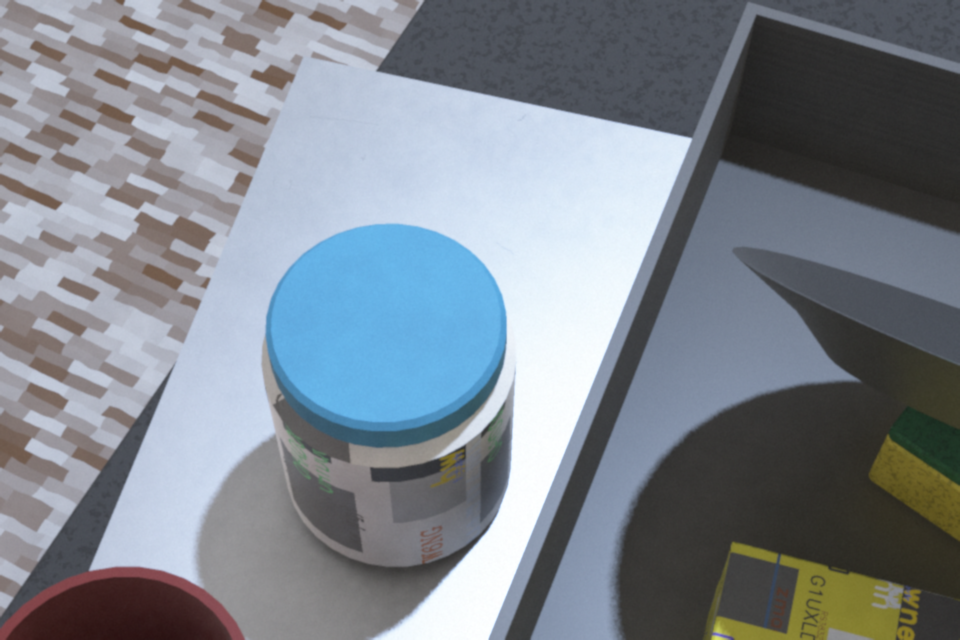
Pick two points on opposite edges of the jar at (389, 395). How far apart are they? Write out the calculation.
Physical span ≈ 7.7 cm
Opposite edges: (267, 395), (514, 395)
Span in the image = 514 - 267 = 247 px
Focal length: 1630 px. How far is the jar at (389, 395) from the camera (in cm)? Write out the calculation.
Distance from the camera = focal length * physical span / span in the image = 1630 * 7.7 / 247 = 50.8 cm
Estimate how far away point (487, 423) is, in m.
0.502
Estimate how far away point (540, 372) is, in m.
0.608
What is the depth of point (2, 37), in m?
1.901
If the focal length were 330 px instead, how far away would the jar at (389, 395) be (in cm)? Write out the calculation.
Distance from the camera = focal length * physical span / span in the image = 330 * 7.7 / 247 = 10.3 cm
